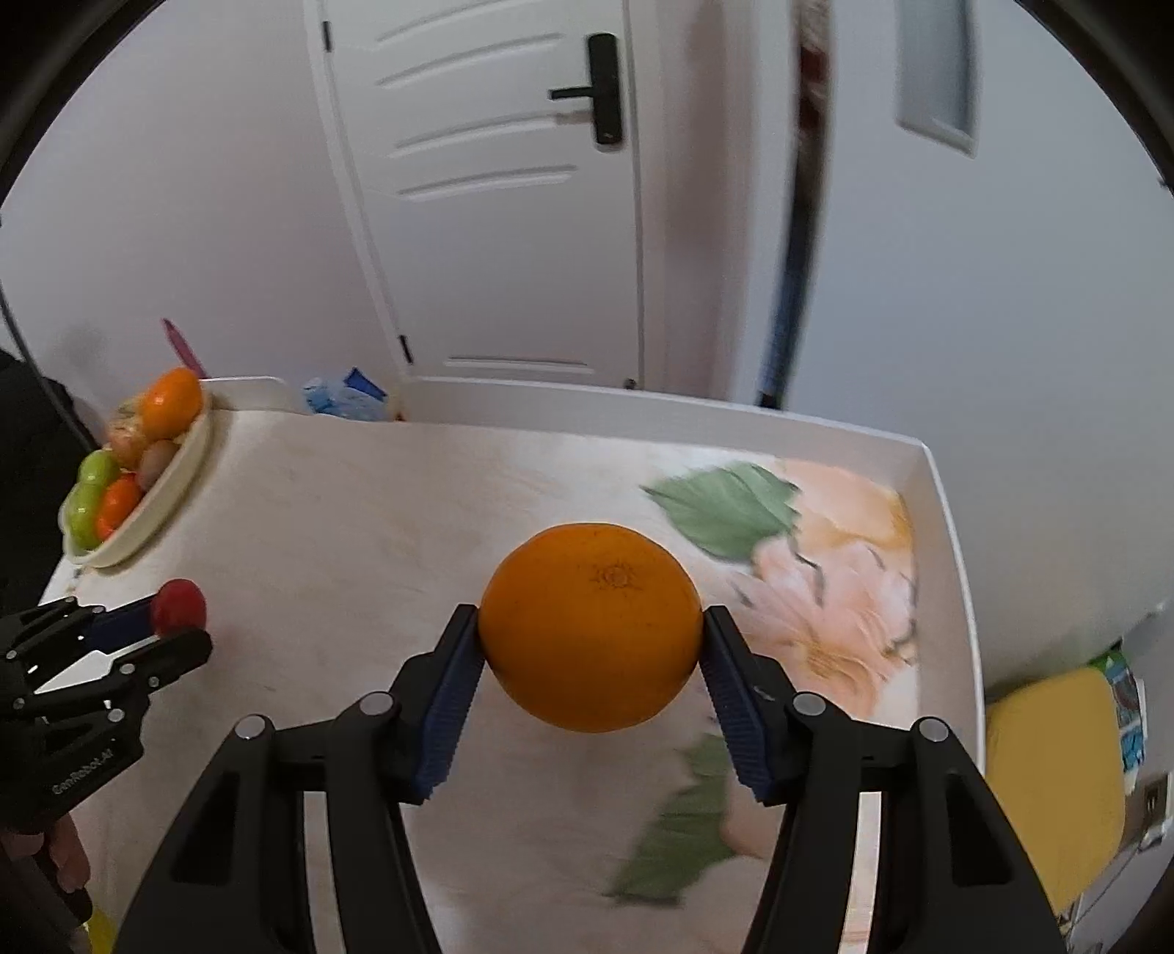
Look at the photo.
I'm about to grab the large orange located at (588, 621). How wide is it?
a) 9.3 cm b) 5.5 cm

b

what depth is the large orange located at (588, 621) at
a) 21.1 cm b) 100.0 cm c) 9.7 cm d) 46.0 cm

c

